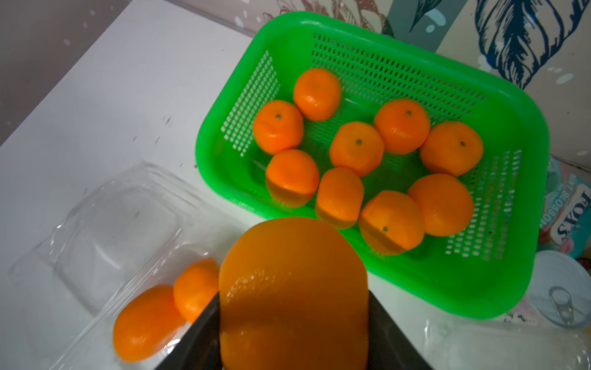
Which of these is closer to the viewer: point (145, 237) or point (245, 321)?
point (245, 321)

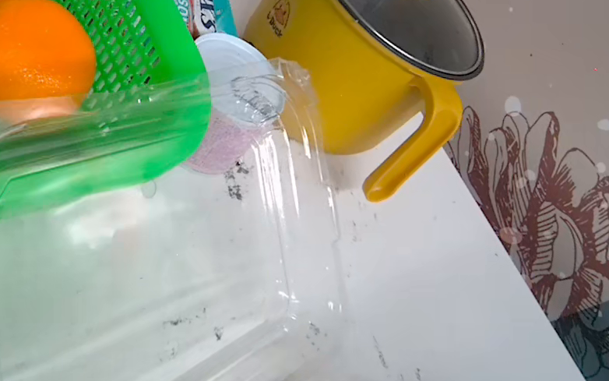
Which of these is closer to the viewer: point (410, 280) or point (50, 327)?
point (50, 327)

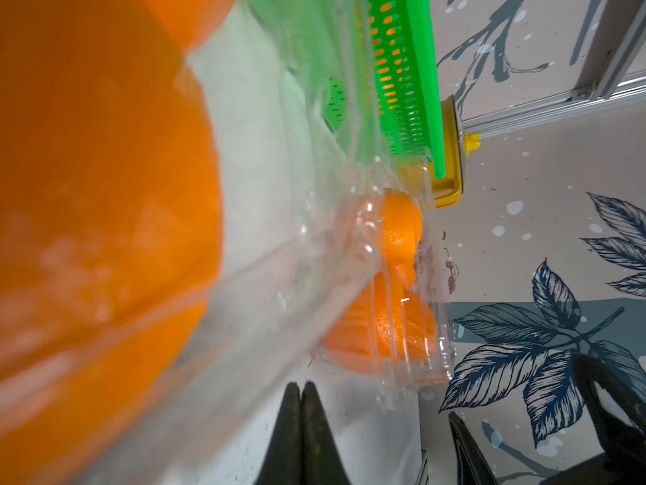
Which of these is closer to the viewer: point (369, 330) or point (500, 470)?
point (369, 330)

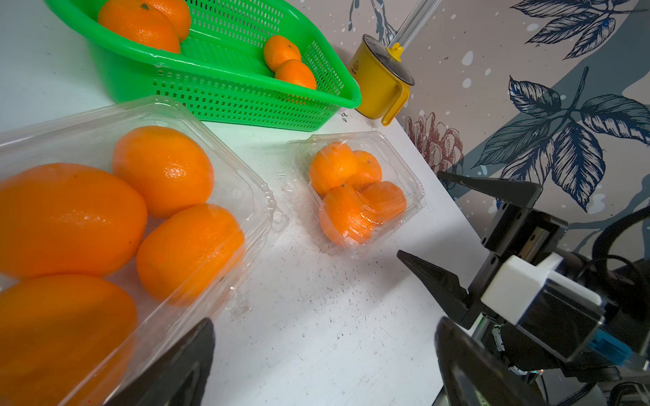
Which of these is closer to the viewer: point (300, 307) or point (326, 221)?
point (300, 307)

